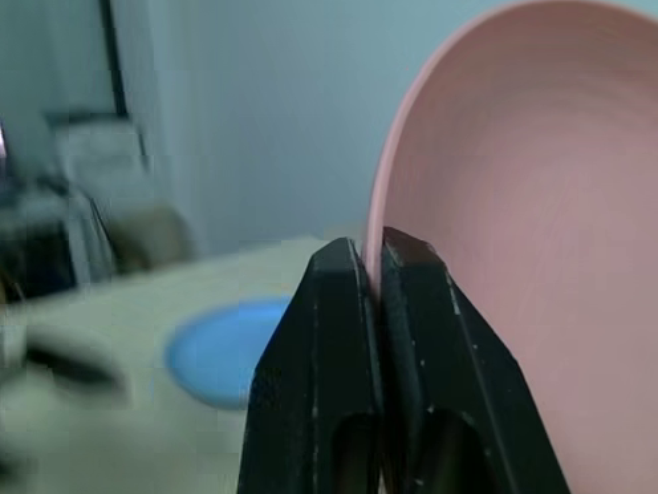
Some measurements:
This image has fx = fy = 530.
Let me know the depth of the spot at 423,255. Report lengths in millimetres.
79
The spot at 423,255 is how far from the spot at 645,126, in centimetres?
11.5
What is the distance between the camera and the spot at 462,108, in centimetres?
12.1
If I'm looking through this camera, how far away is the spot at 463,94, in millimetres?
120
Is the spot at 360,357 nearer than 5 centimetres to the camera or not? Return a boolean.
False
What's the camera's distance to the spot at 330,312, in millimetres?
70
